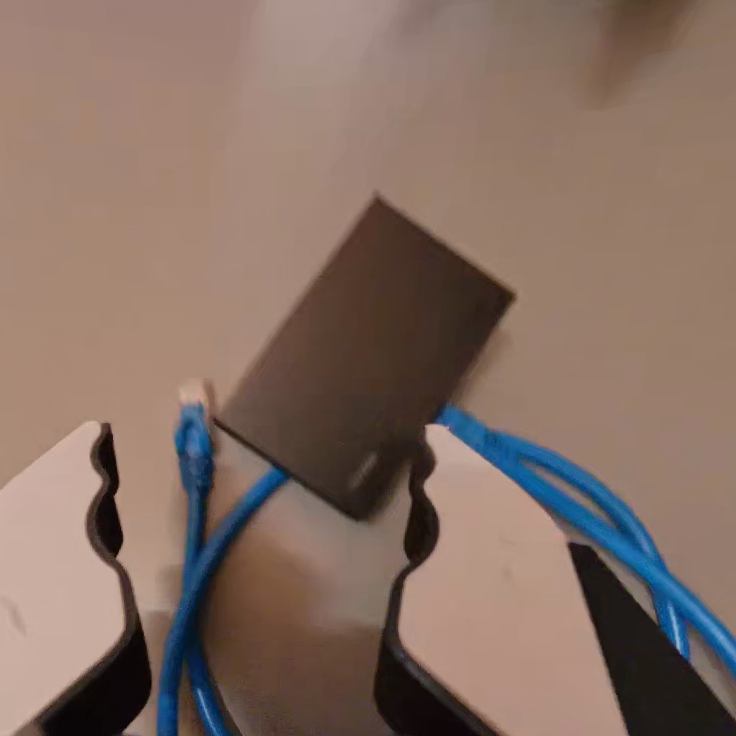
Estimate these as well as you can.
When the black switch at 368,357 and the spot at 114,518 are compared by camera distance, the farther is the black switch at 368,357.
Of the spot at 291,279 and the spot at 657,39, nearest the camera position is the spot at 291,279.
The image puts the spot at 191,214 at a depth of 21.5 centimetres.
